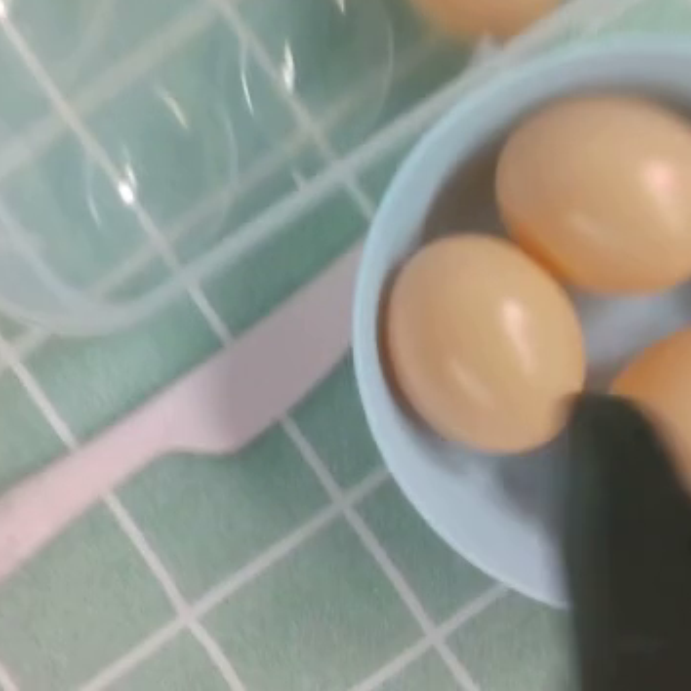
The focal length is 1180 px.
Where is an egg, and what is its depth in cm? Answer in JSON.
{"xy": [611, 184], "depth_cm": 24.5}
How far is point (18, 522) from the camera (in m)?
0.287
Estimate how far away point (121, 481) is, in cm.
28.9
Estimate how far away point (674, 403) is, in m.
0.246
